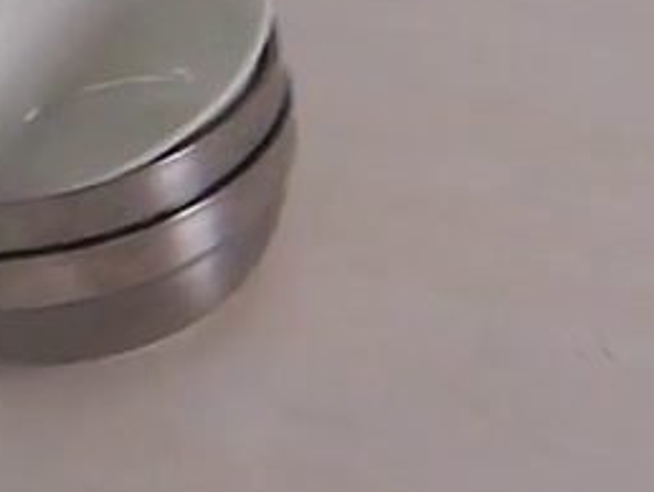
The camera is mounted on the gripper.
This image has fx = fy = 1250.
Input: Work out how far the white bowl at 67,72 is from the spot at 546,100. Give it in centimeters. Use a full sentence.
Output: Measured point to point, the white bowl at 67,72 and the spot at 546,100 are 18.4cm apart.
Input: How far do you reckon the spot at 320,183 is from the spot at 300,320, in centimeters? Use a full sentence.
Output: The segment joining the spot at 320,183 and the spot at 300,320 has a length of 7.8cm.
Input: depth of the white bowl at 67,72
Give it in centimeters. Use a full sentence.
Output: In this image, the depth of the white bowl at 67,72 is roughly 43.9cm.
Input: What depth does the camera see the spot at 619,219 at, in centimeters? Use a full sentence.
Output: Looking through the camera, the spot at 619,219 is about 42.8cm away.
Input: Guess how far the spot at 51,148 is from the lens. Give it in centimeters. Use a full sentence.
Output: In this image, the depth of the spot at 51,148 is roughly 43.9cm.
Input: Does the camera see the spot at 546,100 at a greater distance than the spot at 315,277? Write 1 for yes and 0 for no.
Output: 1
